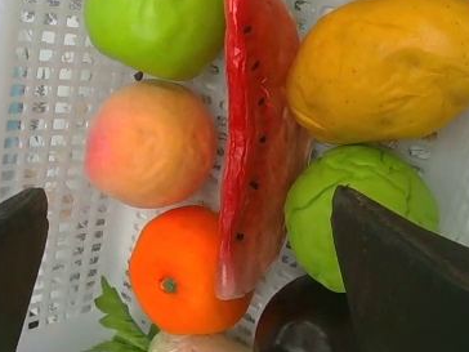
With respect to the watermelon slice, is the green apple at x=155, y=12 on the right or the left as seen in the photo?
left

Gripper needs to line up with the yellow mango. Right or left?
right

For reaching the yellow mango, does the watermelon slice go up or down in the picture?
up

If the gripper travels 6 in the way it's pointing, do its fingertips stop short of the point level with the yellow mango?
no

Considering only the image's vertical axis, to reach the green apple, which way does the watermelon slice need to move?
up

